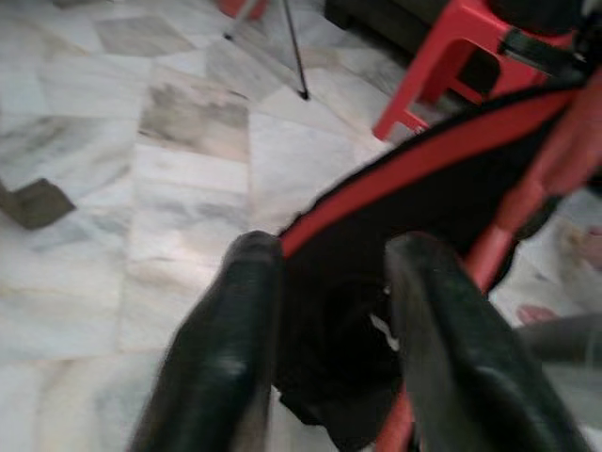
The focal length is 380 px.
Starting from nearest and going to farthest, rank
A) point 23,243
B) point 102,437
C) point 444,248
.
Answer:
point 444,248
point 102,437
point 23,243

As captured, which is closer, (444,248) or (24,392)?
(444,248)

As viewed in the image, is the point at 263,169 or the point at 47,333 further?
the point at 263,169

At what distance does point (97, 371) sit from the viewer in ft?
2.420

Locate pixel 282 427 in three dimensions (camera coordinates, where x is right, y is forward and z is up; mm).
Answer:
(-45, 742, -390)

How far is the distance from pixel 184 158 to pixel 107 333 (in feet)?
1.663

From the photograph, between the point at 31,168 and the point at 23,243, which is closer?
the point at 23,243

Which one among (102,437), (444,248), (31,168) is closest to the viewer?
(444,248)

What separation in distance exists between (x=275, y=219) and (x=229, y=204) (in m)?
0.126

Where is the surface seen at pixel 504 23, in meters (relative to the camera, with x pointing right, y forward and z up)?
(0.484, 0.936, 0.496)

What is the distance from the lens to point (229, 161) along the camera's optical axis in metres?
1.102

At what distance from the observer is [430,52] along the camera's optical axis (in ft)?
3.460

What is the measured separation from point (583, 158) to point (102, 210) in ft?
3.214

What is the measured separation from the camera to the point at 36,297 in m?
0.800

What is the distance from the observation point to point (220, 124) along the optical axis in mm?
1178

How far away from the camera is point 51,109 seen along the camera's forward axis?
3.549 ft

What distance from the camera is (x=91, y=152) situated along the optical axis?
1026mm

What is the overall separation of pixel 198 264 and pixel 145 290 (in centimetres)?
12.9

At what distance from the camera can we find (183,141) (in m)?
1.110

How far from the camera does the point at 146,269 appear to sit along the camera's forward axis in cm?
87.3

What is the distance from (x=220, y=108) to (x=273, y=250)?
48.09 inches

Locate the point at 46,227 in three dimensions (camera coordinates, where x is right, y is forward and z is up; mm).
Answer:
(-602, 887, -3)

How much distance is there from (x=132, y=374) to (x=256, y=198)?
0.514 meters
